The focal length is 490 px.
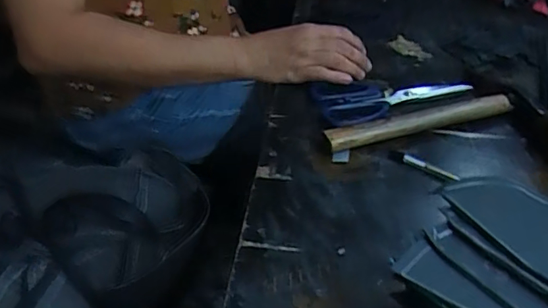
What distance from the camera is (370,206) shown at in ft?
1.434

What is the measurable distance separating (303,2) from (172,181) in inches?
14.38

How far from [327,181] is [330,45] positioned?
0.175 m

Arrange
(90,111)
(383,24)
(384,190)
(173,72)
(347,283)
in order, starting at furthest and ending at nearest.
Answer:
(90,111), (383,24), (173,72), (384,190), (347,283)

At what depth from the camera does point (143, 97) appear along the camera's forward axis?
693 millimetres

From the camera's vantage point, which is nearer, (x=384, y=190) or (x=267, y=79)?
(x=384, y=190)

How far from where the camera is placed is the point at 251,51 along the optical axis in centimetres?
60.1

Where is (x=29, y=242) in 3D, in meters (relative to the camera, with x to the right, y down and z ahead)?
(-0.234, 0.085, 0.472)

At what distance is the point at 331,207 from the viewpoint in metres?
0.435

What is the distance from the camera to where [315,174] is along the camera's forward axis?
468mm

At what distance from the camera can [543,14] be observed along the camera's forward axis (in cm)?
68.4

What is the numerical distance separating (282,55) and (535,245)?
380 mm

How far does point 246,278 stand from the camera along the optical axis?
37.8 centimetres

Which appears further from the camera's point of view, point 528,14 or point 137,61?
point 528,14

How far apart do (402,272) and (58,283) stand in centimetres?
34.3

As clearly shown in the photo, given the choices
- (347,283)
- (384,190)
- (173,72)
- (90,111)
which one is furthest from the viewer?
(90,111)

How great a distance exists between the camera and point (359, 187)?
0.454m

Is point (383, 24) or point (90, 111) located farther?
point (90, 111)

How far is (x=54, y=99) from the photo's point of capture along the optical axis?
29.44 inches

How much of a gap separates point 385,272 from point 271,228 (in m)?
0.100

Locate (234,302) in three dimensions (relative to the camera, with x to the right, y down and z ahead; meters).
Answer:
(-0.029, 0.109, 0.362)

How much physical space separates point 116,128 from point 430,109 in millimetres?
461

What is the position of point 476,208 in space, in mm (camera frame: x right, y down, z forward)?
(120, 33, 293)
